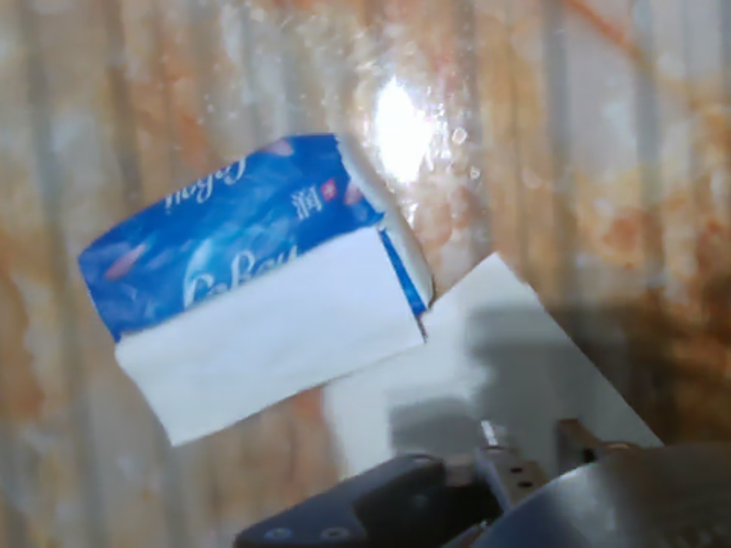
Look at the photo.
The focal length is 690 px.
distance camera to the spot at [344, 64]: 36 centimetres.
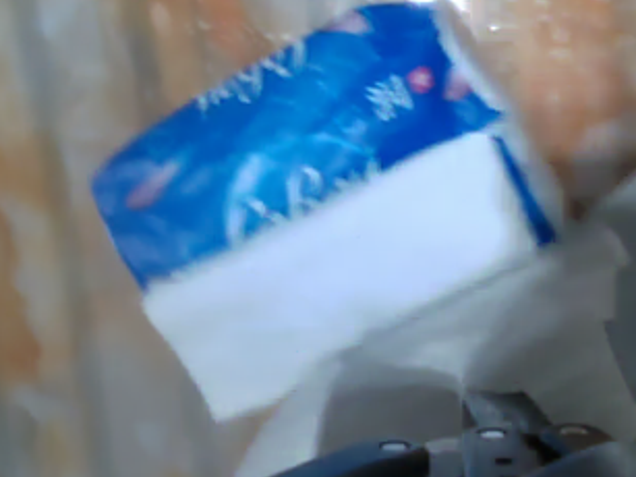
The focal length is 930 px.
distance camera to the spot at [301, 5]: 35 centimetres.
